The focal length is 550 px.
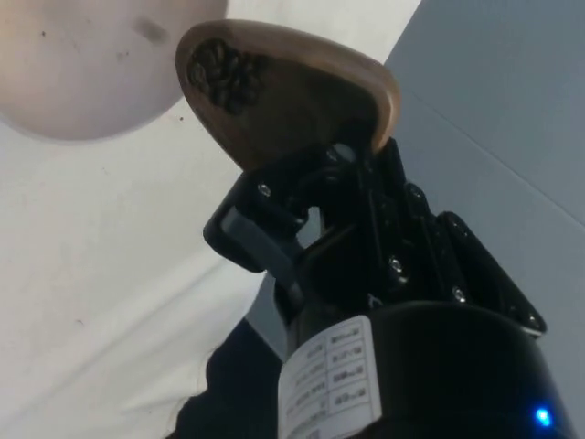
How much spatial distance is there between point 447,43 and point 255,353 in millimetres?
913

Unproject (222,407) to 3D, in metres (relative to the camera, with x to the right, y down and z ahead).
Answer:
(-0.186, 0.460, 1.447)

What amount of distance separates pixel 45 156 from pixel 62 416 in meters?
0.364

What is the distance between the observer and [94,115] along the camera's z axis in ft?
0.936

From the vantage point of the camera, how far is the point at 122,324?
54.5cm

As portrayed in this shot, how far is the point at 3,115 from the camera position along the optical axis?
24.2 centimetres

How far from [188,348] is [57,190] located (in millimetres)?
392

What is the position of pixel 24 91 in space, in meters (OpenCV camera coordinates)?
(-0.129, -0.066, 0.269)

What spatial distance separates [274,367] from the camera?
1500mm

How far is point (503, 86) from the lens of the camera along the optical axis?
3.638 feet

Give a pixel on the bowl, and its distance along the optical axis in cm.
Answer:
(82,65), 29.5 cm

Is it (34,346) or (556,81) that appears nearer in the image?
(34,346)

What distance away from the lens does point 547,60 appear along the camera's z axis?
105.3cm

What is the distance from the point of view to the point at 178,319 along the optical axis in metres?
0.630

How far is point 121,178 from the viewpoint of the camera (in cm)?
39.9

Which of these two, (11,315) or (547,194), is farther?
(547,194)

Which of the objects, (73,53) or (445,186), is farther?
(445,186)

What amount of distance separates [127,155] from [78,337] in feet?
0.677
